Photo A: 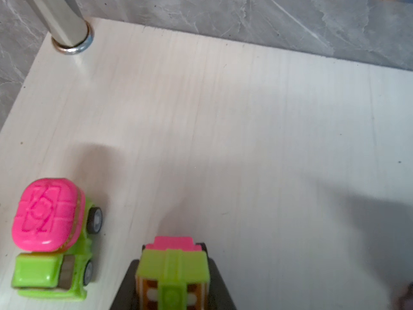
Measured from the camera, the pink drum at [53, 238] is 8.0 cm away.
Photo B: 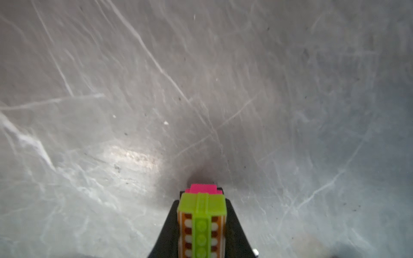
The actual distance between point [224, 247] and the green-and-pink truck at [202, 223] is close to 1.8 cm.
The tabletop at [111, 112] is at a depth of 10.2 cm.
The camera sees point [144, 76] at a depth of 10.1 cm.
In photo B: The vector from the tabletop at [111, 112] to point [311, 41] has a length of 15.1 cm.
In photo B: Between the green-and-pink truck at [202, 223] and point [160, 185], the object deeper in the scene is point [160, 185].
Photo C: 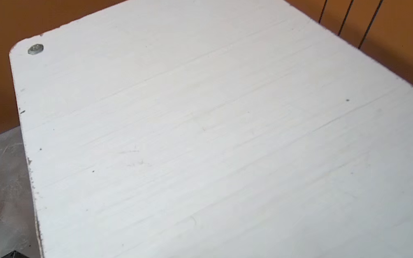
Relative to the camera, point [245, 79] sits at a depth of 17.0 cm.
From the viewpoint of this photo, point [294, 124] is 14.9 cm away.
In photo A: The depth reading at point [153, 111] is 13.7 cm.
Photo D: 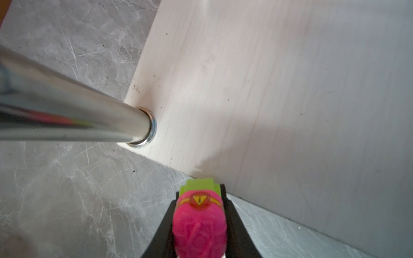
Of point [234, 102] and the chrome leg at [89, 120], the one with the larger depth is point [234, 102].
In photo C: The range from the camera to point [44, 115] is 15.4 cm.
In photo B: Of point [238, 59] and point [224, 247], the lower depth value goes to point [224, 247].
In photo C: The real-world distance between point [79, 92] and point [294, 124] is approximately 12.6 cm.
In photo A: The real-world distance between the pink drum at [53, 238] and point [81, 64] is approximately 11.2 cm.
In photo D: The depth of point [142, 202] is 17.7 cm.
